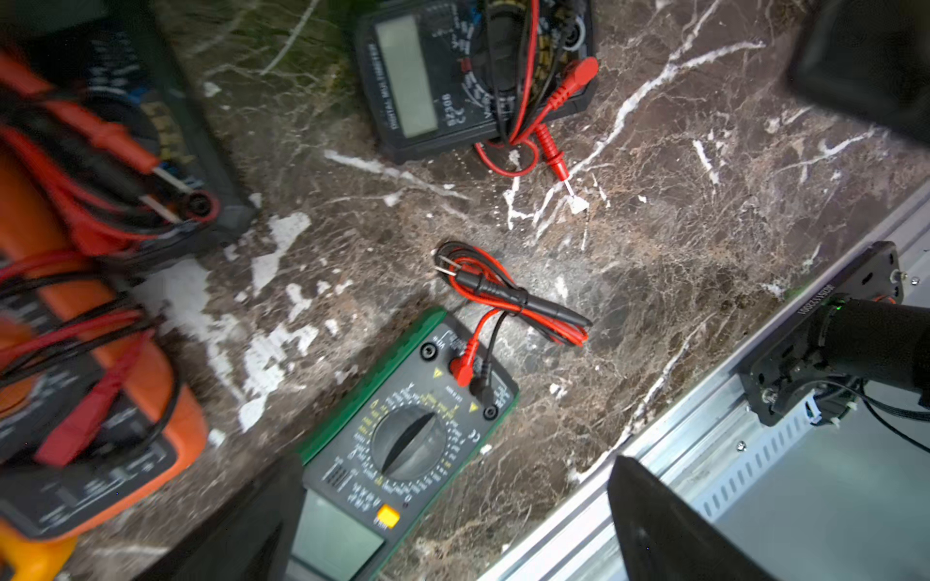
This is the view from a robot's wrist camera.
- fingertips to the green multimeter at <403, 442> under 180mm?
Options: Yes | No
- Yes
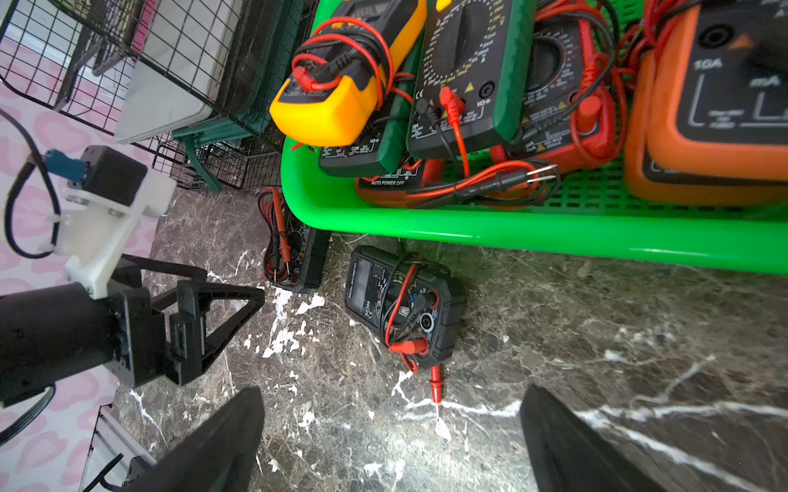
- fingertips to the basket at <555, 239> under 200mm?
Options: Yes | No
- Yes
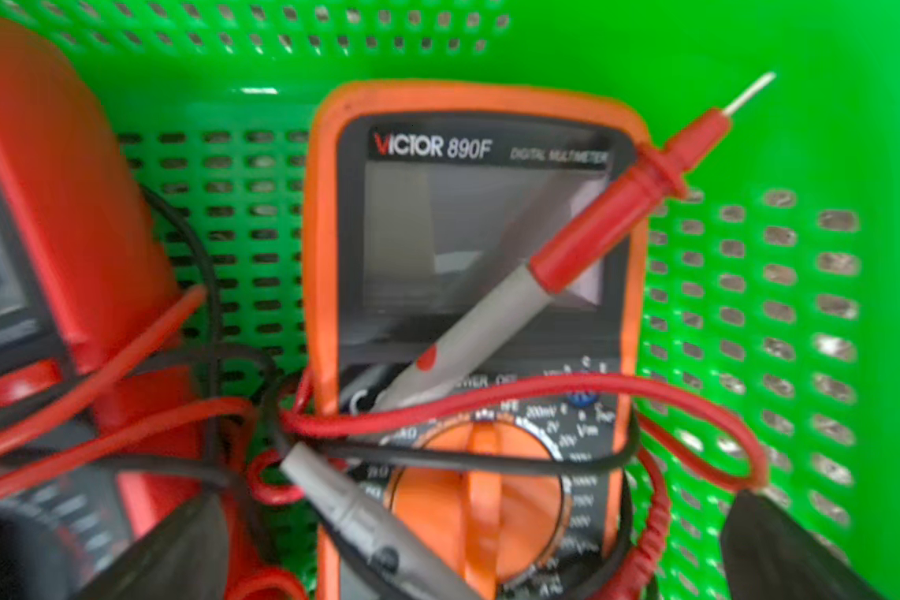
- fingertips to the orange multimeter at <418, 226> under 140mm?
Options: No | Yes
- Yes
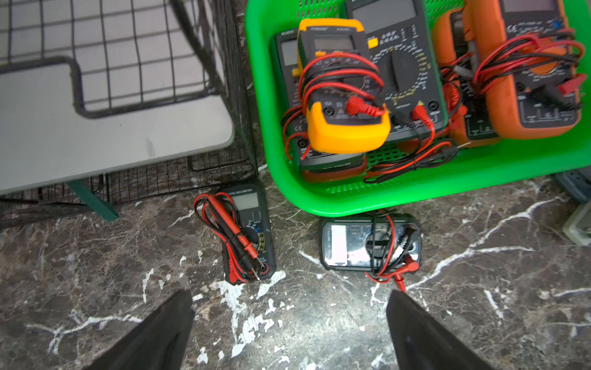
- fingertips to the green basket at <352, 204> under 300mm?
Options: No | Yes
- Yes
